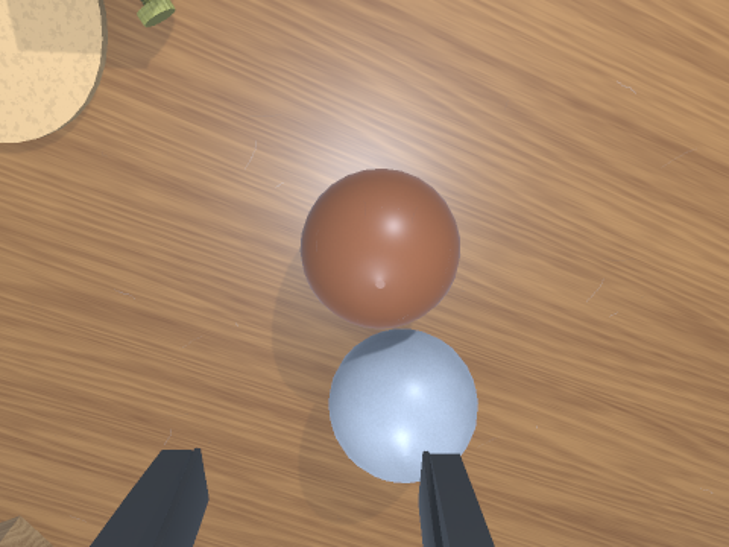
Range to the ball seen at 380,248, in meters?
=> About 0.149 m from the camera.
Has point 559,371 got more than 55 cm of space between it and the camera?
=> no
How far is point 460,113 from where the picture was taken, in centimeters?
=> Roughly 18.4 cm.
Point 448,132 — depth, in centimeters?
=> The depth is 18.7 cm.
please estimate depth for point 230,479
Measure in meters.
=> Depth: 0.267 m.
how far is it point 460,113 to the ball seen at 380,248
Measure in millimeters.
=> I'd say 70 mm.
